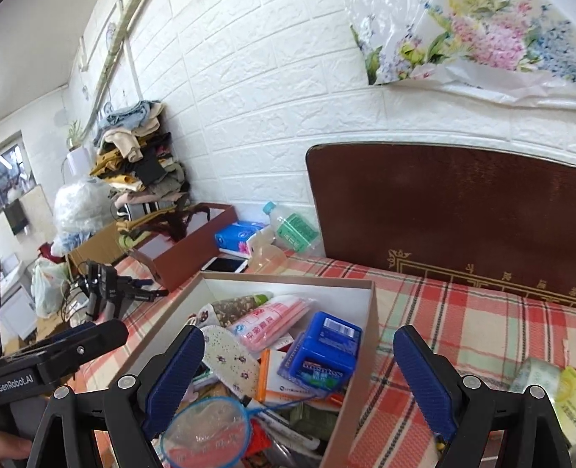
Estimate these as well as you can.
### In this picture, how far from the camera is the blue plastic box at [326, 353]? No need to be exact.
206 millimetres

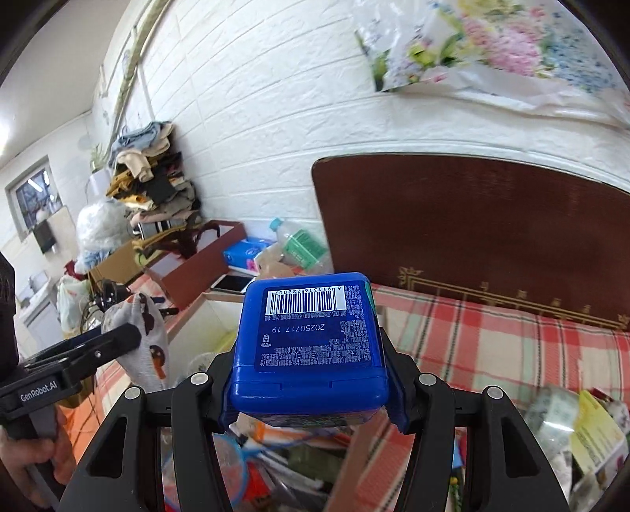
### In this picture, how far from the camera is the cardboard box at [221, 295]? No need to be exact.
365 millimetres

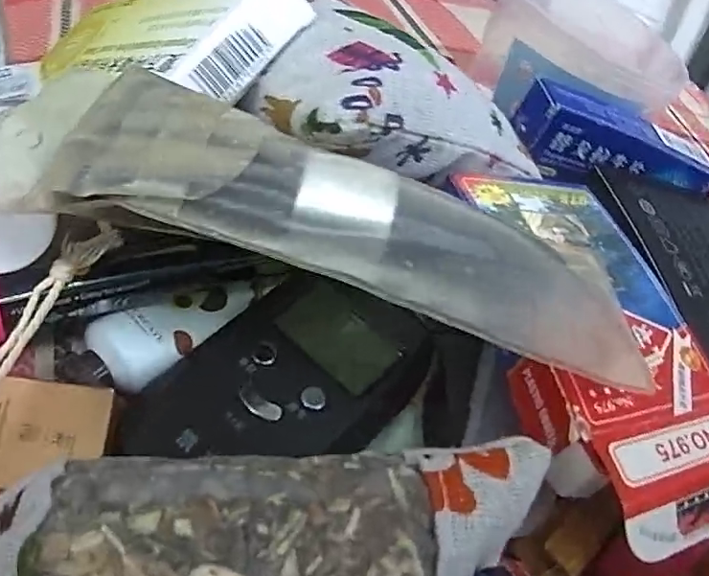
### In this picture, how far from the camera is pixel [620, 462]? No need to be exact.
117 millimetres

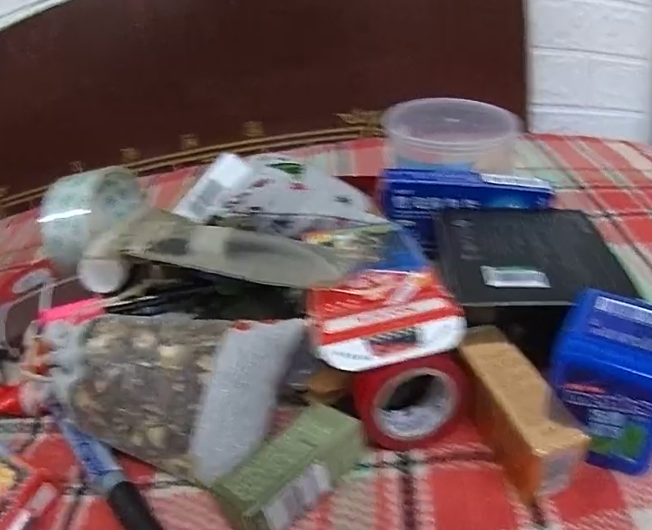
### In this picture, how far from the camera is the black box at [529, 263]? No need to be exact.
251 millimetres

